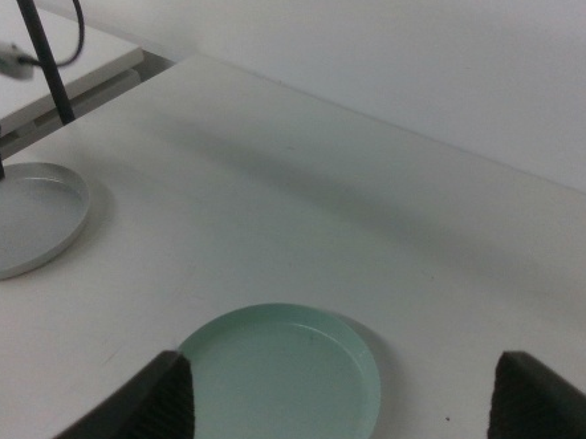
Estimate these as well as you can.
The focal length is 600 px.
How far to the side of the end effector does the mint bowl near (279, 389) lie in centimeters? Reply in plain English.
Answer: I need to move sideways to line up with the mint bowl near (279, 389), and the move is 3.3 cm to the left.
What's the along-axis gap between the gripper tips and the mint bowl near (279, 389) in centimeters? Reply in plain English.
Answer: The forward offset of the mint bowl near (279, 389) from the gripper's fingertips along the tool axis is 32.2 cm.
